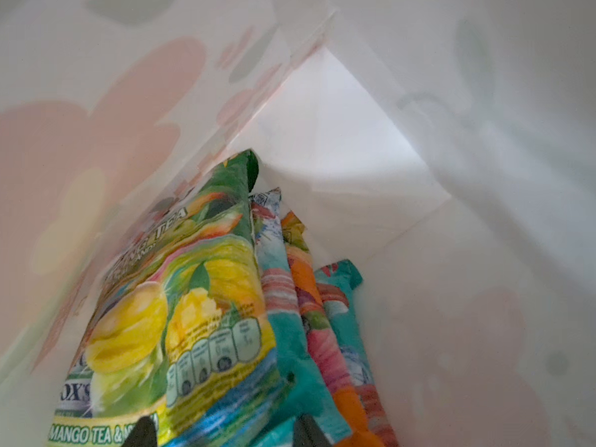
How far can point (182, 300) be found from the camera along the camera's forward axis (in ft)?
0.41

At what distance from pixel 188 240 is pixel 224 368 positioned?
2.24 inches

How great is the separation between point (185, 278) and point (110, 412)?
2.61 inches

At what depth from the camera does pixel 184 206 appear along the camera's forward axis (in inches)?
6.31

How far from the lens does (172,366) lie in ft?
0.38

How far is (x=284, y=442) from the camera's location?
0.328 ft

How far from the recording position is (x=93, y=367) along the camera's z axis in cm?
13.8

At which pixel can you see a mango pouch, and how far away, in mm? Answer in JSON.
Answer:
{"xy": [168, 317], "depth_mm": 128}

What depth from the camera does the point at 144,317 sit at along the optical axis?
135 millimetres

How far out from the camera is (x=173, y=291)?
131 millimetres

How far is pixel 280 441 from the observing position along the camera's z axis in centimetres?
10.0

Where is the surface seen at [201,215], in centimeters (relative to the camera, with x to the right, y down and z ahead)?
(-4.6, -0.4, 15.0)

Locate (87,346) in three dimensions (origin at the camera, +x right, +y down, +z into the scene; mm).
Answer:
(-103, 57, 144)

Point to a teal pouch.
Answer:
(287,359)
